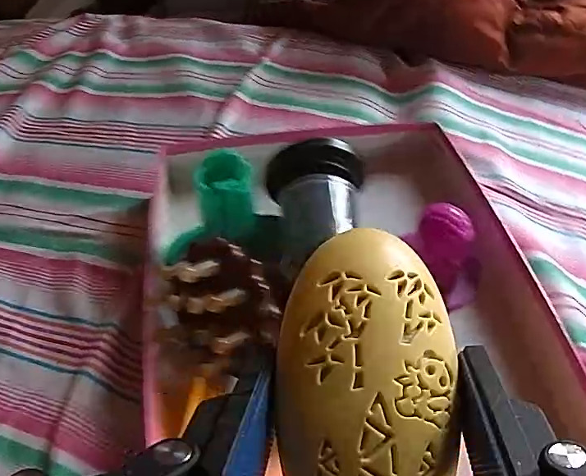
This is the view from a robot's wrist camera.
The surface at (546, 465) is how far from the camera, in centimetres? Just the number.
6.8
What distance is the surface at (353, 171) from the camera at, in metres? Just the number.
0.276
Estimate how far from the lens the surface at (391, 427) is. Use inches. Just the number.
3.7
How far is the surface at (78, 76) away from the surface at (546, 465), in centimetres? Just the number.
48.7
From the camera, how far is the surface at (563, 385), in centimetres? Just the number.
21.2
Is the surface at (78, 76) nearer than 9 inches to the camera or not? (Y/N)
N
